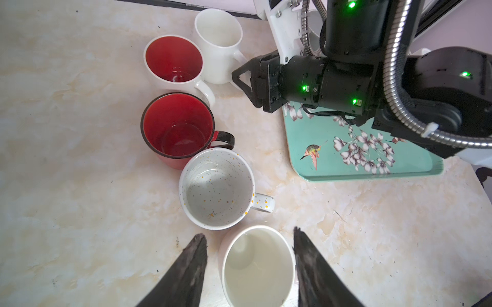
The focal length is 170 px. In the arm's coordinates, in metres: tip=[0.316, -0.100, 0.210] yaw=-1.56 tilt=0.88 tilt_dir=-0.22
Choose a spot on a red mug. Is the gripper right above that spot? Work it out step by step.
Red mug: at (176, 123)
Where the gripper would land: (216, 229)
Gap right in the picture ≈ -0.077 m
Gap up in the picture ≈ 0.155 m
Picture right, in the arm's axes = (cos(yaw), sin(yaw)) = (cos(-1.56), sin(-1.56)) = (0.011, -1.000)
Picture up, in the arm's axes = (-sin(yaw), cos(yaw)) = (1.000, 0.011)
Move = gap right × picture right + gap up × picture up = -0.077 × (0.011, -1.000) + 0.155 × (1.000, 0.011) = (0.154, 0.079) m
Target = tip + move = (0.316, -0.100) + (0.154, 0.079) = (0.470, -0.021) m
Distance to move = √(0.154² + 0.079²) = 0.173 m
Lined up (within 0.02 m)? 0.173 ≥ 0.02, so no
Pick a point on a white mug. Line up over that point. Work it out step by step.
White mug: at (219, 196)
Where the gripper would land: (216, 229)
Gap right in the picture ≈ 0.002 m
Gap up in the picture ≈ 0.047 m
Picture right, in the arm's axes = (cos(yaw), sin(yaw)) = (cos(-1.56), sin(-1.56)) = (0.011, -1.000)
Picture up, in the arm's axes = (-sin(yaw), cos(yaw)) = (1.000, 0.011)
Move = gap right × picture right + gap up × picture up = 0.002 × (0.011, -1.000) + 0.047 × (1.000, 0.011) = (0.047, -0.001) m
Target = tip + move = (0.316, -0.100) + (0.047, -0.001) = (0.363, -0.101) m
Distance to move = √(0.047² + (-0.001)²) = 0.047 m
Lined up before moving (within 0.02 m)? 0.047 ≥ 0.02, so no
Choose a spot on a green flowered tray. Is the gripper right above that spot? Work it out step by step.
Green flowered tray: at (335, 150)
Where the gripper would land: (216, 229)
Gap right in the picture ≈ 0.252 m
Gap up in the picture ≈ 0.144 m
Picture right, in the arm's axes = (cos(yaw), sin(yaw)) = (cos(-1.56), sin(-1.56)) = (0.011, -1.000)
Picture up, in the arm's axes = (-sin(yaw), cos(yaw)) = (1.000, 0.011)
Move = gap right × picture right + gap up × picture up = 0.252 × (0.011, -1.000) + 0.144 × (1.000, 0.011) = (0.147, -0.250) m
Target = tip + move = (0.316, -0.100) + (0.147, -0.250) = (0.463, -0.350) m
Distance to move = √(0.147² + (-0.250)²) = 0.290 m
Lined up (within 0.02 m)? 0.290 ≥ 0.02, so no
